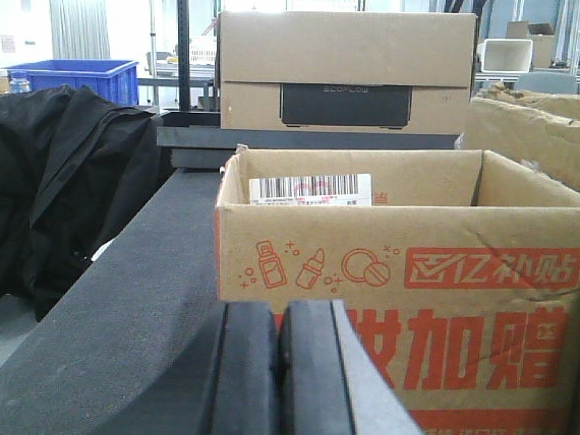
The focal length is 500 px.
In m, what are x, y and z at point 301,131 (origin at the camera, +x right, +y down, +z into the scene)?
(0.021, -0.153, 0.891)

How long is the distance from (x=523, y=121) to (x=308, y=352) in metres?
0.34

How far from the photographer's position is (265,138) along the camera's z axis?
90.4 centimetres

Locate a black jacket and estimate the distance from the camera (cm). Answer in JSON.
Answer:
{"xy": [48, 173], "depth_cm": 111.0}

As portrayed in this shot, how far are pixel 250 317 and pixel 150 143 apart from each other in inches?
42.89

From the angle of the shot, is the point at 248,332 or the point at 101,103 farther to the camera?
the point at 101,103

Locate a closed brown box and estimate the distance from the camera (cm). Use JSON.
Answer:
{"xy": [347, 71], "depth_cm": 90.5}

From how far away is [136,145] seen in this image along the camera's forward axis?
3.697ft

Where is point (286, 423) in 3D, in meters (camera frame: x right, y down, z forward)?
(-0.001, 0.028, 0.072)

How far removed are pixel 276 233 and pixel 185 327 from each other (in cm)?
21.6

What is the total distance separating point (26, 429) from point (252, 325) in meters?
0.30

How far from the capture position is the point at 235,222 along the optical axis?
0.850 ft

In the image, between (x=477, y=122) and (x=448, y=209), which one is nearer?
(x=448, y=209)

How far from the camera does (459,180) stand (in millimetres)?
404

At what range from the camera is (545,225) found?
25.6cm

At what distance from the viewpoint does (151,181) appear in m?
1.15

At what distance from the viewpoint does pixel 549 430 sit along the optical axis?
29.8 centimetres

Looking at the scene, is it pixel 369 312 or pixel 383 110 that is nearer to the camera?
pixel 369 312

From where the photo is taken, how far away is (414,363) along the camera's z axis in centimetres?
28.1

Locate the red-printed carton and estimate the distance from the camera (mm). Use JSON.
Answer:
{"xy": [413, 306], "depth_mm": 270}
